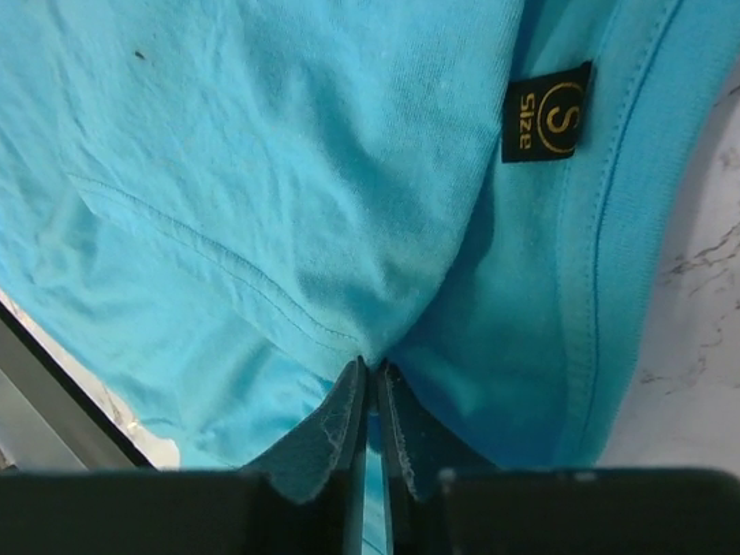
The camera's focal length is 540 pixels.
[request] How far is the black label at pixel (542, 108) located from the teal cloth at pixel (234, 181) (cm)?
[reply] 10.3 centimeters
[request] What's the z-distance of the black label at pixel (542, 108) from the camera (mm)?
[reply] 101 millimeters
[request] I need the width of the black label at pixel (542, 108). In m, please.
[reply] 0.016 meters
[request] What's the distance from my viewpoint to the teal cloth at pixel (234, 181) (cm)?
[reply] 16.9 centimeters
